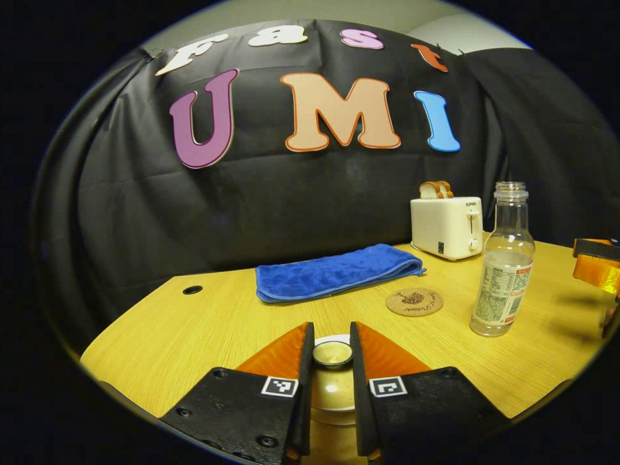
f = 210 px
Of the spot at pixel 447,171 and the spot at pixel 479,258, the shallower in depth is the spot at pixel 479,258.
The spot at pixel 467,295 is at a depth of 24.3 centimetres.
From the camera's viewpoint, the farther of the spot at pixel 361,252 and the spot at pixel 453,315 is the spot at pixel 361,252.
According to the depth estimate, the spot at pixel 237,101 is 45.2 centimetres from the camera.
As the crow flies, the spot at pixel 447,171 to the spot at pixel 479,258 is 35.5 centimetres.
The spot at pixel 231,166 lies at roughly 50.1 centimetres from the camera.
